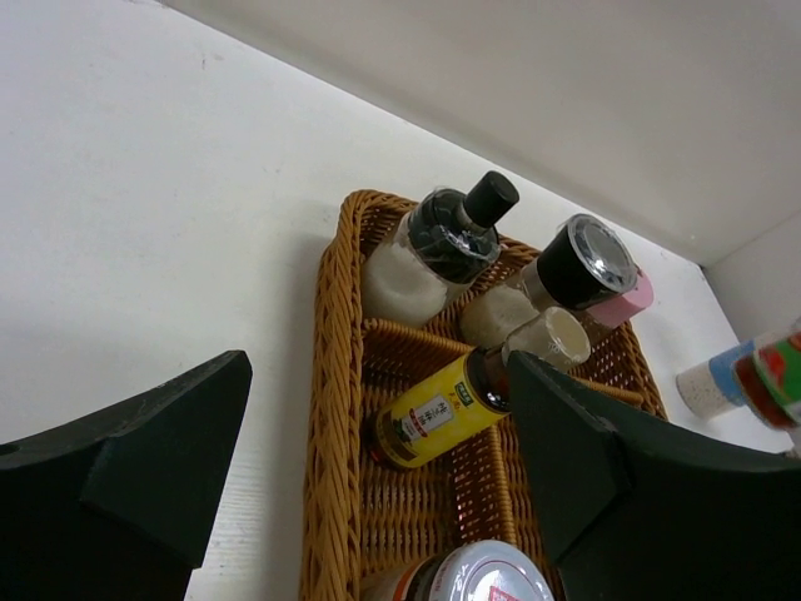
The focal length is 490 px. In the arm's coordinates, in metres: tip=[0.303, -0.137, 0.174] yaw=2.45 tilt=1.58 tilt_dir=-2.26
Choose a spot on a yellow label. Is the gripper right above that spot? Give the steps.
Yellow label: at (438, 413)
Spot straight below the gripper: (227, 508)
Gap right in the picture ~ 0.080 m
Gap up in the picture ~ 0.039 m
Picture right, in the arm's axes = (cos(yaw), sin(yaw)) = (cos(2.45), sin(2.45)) = (-0.770, 0.638)
Picture up, in the arm's axes = (-sin(yaw), cos(yaw)) = (-0.638, -0.770)
Move = gap right * picture right + gap up * picture up = 0.080 * (-0.770, 0.638) + 0.039 * (-0.638, -0.770) = (-0.086, 0.021) m
Goal = tip + move = (0.303, -0.137) + (-0.086, 0.021) = (0.217, -0.116) m
Distance to move = sqrt((-0.086)**2 + 0.021**2) = 0.089 m
Lined up (within 0.02 m)? 0.089 >= 0.02, so no
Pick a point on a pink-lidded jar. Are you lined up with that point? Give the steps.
Pink-lidded jar: at (488, 570)
Spot straight below the gripper: (227, 508)
Gap right in the picture ~ 0.087 m
Gap up in the picture ~ -0.038 m
Picture right, in the arm's axes = (cos(yaw), sin(yaw)) = (cos(2.45), sin(2.45)) = (-0.770, 0.638)
Picture up, in the arm's axes = (-sin(yaw), cos(yaw)) = (-0.638, -0.770)
Move = gap right * picture right + gap up * picture up = 0.087 * (-0.770, 0.638) + (-0.038) * (-0.638, -0.770) = (-0.043, 0.085) m
Goal = tip + move = (0.303, -0.137) + (-0.043, 0.085) = (0.260, -0.052) m
Distance to move = sqrt((-0.043)**2 + 0.085**2) = 0.095 m
Lined up (within 0.02 m)? 0.095 >= 0.02, so no
